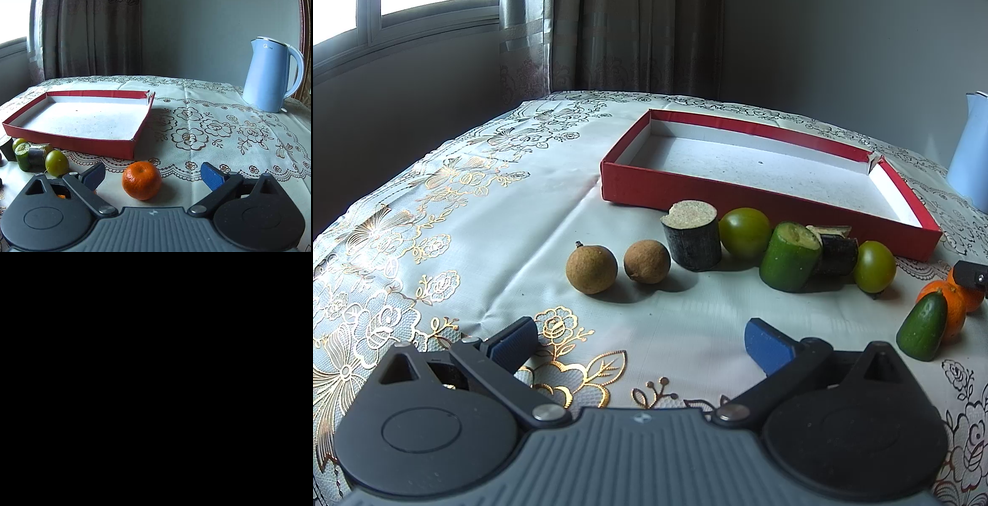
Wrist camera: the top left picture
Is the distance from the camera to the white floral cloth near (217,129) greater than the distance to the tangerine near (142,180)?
Yep

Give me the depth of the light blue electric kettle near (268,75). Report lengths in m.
0.359 m

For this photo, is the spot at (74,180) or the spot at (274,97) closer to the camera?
The spot at (74,180)

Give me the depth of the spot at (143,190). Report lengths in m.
0.147 m

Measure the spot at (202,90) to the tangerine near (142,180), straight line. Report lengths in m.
0.418 m

